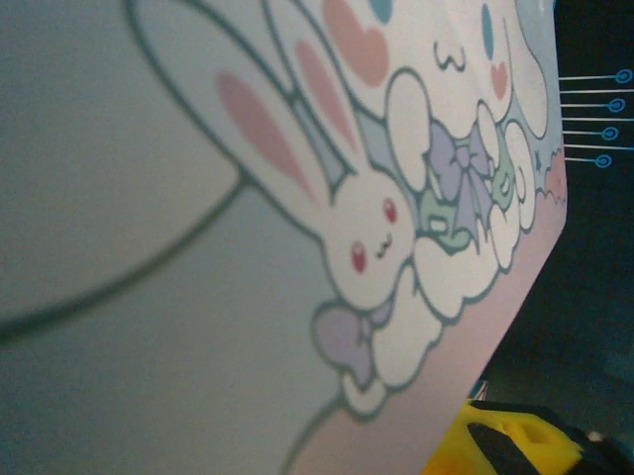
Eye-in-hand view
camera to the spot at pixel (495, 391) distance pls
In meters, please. The camera is 0.622 meters from the spot at pixel (495, 391).
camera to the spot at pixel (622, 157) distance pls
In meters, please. Maybe 0.508 meters.
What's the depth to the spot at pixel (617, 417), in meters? Roughly 0.525 meters.
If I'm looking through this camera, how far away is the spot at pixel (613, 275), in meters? Somewhere near 0.521 meters.
